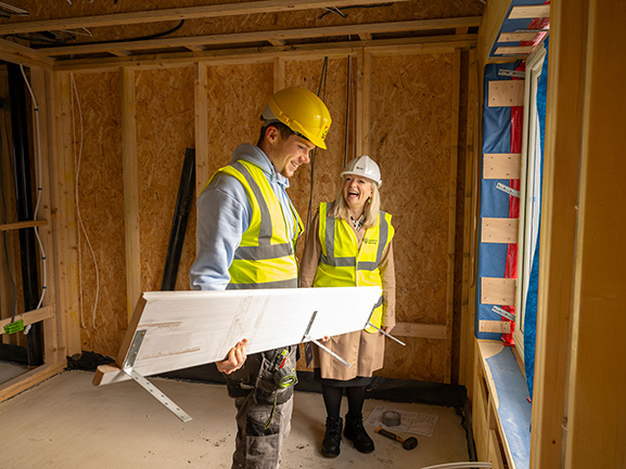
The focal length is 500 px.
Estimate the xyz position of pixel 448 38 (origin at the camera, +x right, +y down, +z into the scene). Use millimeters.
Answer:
(930, -1347, 3433)

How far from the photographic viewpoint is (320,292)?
5.49ft

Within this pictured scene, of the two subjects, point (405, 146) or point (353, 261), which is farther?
point (405, 146)

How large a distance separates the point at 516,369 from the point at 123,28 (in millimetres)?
3625

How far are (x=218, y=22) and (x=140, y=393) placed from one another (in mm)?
2822

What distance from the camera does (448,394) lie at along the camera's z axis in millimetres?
3607

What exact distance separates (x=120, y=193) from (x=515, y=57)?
10.4 ft

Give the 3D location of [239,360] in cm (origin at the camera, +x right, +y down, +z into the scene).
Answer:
(-23, 39, 155)

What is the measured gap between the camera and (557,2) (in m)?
1.16

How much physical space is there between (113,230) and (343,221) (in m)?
2.32

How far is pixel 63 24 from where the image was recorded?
3139mm

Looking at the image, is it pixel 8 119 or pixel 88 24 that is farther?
pixel 8 119

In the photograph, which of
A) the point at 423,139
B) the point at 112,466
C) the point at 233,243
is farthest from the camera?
the point at 423,139

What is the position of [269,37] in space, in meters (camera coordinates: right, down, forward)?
(-0.30, -1.37, 3.47)

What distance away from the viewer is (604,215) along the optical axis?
3.33 feet

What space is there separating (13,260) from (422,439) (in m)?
3.72

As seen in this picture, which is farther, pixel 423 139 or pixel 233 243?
pixel 423 139

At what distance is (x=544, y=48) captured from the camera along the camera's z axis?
2.26m

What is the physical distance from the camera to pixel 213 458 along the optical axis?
2.85 meters

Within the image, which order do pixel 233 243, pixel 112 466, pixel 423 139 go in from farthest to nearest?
pixel 423 139 > pixel 112 466 > pixel 233 243

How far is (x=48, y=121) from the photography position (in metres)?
4.10

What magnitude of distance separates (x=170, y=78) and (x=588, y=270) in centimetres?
368

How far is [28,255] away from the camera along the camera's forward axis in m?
4.06
